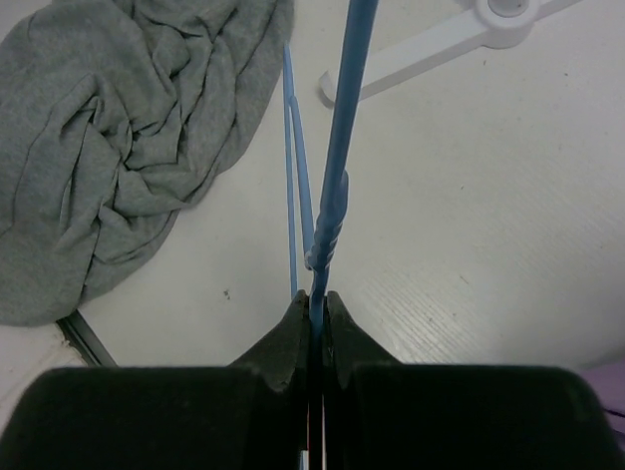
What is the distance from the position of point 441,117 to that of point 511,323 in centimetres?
19.2

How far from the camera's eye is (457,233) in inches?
13.16

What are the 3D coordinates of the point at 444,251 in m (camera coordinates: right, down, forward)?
(0.112, 0.014, 0.332)

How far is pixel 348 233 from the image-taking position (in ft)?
1.143

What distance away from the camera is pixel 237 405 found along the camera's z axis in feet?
0.106

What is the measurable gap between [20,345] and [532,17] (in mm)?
556

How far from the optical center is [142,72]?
37.2 cm

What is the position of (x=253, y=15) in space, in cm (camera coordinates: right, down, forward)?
(-5.8, -21.5, 38.4)

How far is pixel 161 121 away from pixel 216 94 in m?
0.057

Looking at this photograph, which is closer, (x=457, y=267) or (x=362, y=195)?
(x=457, y=267)

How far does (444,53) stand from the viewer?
361 mm

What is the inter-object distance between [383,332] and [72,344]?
282 millimetres

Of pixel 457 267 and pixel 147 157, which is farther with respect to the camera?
pixel 147 157

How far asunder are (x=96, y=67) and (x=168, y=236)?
17.8cm

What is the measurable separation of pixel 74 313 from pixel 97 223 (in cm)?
9.1

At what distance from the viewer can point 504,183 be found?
33.8cm

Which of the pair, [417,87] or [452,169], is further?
[417,87]

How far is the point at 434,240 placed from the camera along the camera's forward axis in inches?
13.21

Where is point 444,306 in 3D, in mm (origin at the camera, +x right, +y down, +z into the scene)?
(109, 59, 321)

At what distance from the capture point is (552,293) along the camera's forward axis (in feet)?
1.018

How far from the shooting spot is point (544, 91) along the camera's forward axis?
0.352 meters
